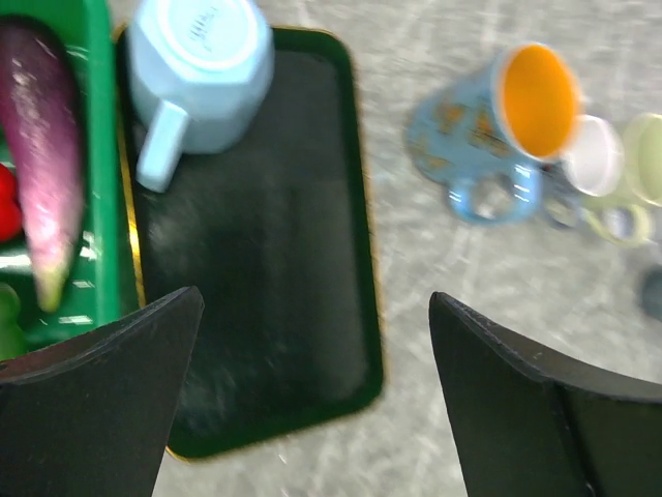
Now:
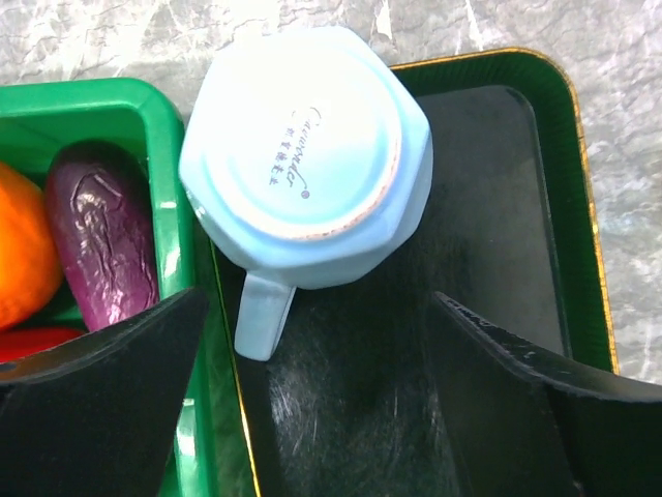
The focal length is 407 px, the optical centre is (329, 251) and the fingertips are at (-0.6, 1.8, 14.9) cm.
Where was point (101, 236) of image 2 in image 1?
[37, 86]
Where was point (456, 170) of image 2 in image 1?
[289, 98]
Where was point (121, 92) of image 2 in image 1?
out of view
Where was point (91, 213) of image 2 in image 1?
[31, 67]
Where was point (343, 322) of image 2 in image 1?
[208, 189]
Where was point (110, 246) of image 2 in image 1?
[43, 94]
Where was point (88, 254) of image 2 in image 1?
[24, 98]
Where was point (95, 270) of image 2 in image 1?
[29, 109]
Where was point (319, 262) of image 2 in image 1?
[212, 85]
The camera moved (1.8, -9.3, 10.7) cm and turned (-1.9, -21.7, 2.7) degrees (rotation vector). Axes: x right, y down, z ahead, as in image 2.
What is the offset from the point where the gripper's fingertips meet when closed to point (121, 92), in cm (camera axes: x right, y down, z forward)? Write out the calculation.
Match in image 1: out of view, so can't triangulate
Depth by eye ≈ 14.9 cm
Right of the camera = (x - centre x) * depth / focal length = (121 - 329) * 14.9 / 407 = -7.6 cm
Down from the camera = (y - centre y) * depth / focal length = (92 - 251) * 14.9 / 407 = -5.8 cm
From the fingertips = (right, down, depth) - fingertips = (-7.6, -5.8, 14.9) - (-0.6, 1.8, 14.9) = (-7.0, -7.6, 0.0) cm
Between the fingers? no
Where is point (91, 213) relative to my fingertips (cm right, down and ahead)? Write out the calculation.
Match in image 1: (31, 67)
Lens distortion: small
Without the rotation = (31, 67) rotated by (1.9, 21.7, -2.7) degrees = (215, 92)
Shift in x = 215 - 91 = 124 px
Pixels from centre = 215 - 329 = -114 px
Depth = (focal length * move right - pixels from centre * move ahead) / shift = (407 * 1.8 - (-114) * 10.7) / 124 = (732.6 - (-1219.8)) / 124 = 1952.4 / 124 = 15.7 cm
Right of the camera = (x - centre x) * depth / focal length = (91 - 329) * 15.7 / 407 = -9.2 cm
Down from the camera = (y - centre y) * depth / focal length = (213 - 251) * 15.7 / 407 = -1.5 cm
From the fingertips = (right, down, depth) - fingertips = (-9.2, -1.5, 15.7) - (-0.6, 1.8, 14.9) = (-8.6, -3.3, 0.8) cm
Between the fingers? no
